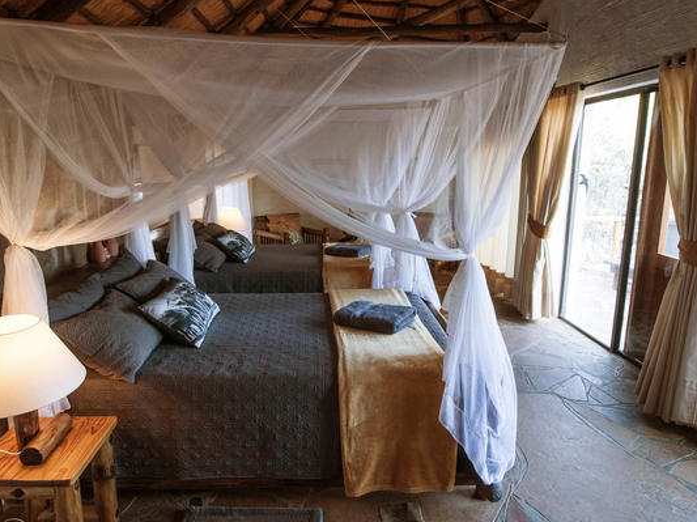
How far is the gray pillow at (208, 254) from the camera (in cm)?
423.4
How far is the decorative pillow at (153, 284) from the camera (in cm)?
284.4
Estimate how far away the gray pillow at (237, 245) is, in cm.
450.8
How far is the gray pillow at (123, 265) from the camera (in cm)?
296.3
